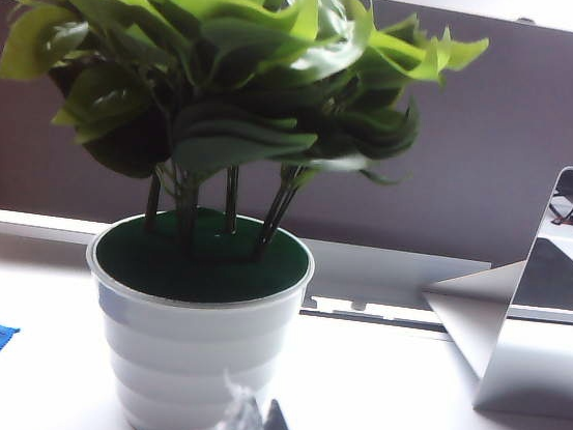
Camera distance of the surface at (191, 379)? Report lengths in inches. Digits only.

12.2

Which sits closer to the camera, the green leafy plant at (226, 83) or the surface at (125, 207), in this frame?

green leafy plant at (226, 83)

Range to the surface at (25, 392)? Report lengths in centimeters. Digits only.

37.9

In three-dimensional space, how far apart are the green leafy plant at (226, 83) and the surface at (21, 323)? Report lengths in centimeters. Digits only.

35.8

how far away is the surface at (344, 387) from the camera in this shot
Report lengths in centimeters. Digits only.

42.3

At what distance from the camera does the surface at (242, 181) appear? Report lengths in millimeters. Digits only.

573

